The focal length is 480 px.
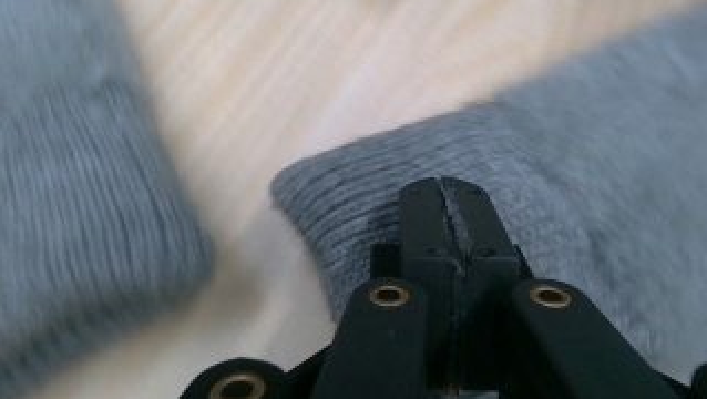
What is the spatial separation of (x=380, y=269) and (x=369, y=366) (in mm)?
32

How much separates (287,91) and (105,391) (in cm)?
9.8

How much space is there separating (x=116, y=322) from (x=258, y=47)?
9.6cm

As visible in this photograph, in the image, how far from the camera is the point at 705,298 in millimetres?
103

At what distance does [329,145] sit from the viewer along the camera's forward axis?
0.493 feet

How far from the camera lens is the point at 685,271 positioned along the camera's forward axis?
107 millimetres

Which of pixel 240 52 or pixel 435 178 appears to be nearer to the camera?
pixel 435 178

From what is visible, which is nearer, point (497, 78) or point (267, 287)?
point (267, 287)

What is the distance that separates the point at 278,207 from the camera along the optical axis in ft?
0.469

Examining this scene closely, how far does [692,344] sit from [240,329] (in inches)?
4.28

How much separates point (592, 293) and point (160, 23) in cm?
16.4

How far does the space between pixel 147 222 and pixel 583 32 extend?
0.151 meters

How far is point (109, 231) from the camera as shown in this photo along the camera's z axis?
4.97 inches

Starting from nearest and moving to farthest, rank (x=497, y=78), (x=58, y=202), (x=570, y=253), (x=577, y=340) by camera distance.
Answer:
1. (x=577, y=340)
2. (x=570, y=253)
3. (x=58, y=202)
4. (x=497, y=78)

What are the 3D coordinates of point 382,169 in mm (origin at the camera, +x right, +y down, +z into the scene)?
(8, -8, 128)

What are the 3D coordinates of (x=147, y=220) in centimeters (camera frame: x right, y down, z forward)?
(-5.2, 0.5, 12.8)

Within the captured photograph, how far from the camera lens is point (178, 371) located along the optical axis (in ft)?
0.421

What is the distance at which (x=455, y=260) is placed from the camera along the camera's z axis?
8.0 cm

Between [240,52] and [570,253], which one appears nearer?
[570,253]

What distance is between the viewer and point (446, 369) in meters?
0.081

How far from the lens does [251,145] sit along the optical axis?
0.153m

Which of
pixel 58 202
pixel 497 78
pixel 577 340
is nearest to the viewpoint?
pixel 577 340

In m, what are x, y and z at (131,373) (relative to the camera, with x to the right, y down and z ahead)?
(-0.056, 0.044, 0.129)
